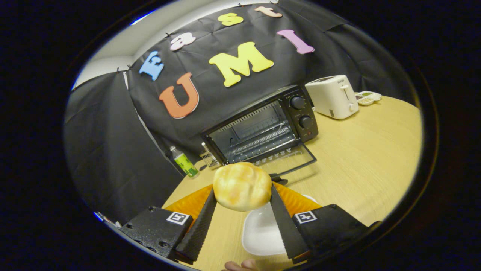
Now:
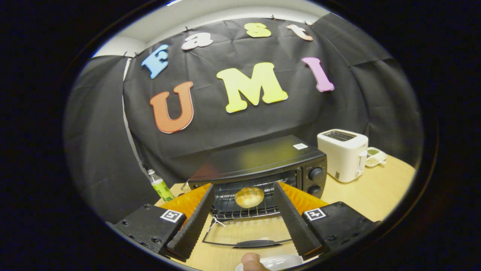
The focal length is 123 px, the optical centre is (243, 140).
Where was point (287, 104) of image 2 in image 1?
[275, 69]
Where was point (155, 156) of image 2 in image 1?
[174, 142]
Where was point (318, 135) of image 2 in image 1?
[305, 84]
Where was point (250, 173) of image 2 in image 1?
[240, 111]
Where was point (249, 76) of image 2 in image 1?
[236, 56]
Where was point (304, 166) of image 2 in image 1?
[283, 97]
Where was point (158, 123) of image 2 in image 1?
[171, 113]
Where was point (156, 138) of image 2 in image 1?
[172, 126]
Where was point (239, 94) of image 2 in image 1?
[232, 71]
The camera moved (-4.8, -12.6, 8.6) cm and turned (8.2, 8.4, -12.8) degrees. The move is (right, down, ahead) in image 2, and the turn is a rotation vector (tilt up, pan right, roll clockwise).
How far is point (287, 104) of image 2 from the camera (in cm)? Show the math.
Same point in image 1: (275, 69)
Lens distortion: too large to triangulate
Estimated depth ≈ 60.7 cm
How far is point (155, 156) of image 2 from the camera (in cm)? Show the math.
Same point in image 1: (174, 142)
Lens distortion: too large to triangulate
Estimated depth ≈ 62.9 cm
